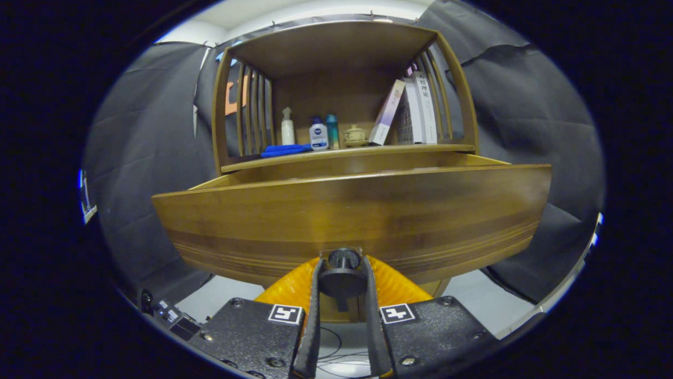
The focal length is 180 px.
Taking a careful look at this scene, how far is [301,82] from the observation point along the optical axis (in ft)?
1.810

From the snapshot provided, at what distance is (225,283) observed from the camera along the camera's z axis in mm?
488

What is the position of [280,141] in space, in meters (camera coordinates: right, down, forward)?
(-0.215, -0.208, 0.628)

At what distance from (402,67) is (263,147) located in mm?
610

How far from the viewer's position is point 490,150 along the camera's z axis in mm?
622

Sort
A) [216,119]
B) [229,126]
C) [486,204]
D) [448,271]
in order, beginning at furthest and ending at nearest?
[229,126], [216,119], [448,271], [486,204]

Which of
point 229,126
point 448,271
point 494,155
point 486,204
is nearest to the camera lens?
point 486,204

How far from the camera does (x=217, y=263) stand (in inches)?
6.56

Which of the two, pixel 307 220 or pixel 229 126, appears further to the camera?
pixel 229 126

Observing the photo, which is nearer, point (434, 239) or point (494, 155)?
point (434, 239)

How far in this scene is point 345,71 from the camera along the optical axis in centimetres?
52.9

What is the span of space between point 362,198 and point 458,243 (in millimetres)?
122

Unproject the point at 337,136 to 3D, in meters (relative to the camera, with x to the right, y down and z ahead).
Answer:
(0.002, -0.216, 0.600)

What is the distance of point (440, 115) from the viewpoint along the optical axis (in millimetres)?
379

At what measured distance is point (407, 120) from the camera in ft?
1.514

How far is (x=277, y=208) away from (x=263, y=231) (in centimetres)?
3.4

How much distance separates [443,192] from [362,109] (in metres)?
0.561

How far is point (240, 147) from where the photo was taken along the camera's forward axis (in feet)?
1.314

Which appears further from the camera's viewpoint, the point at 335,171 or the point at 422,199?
the point at 335,171

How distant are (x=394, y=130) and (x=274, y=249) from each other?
1.928 feet

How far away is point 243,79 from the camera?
0.340m

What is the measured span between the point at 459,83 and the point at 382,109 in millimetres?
290

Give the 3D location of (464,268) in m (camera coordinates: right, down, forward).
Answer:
(0.154, 0.111, 0.151)
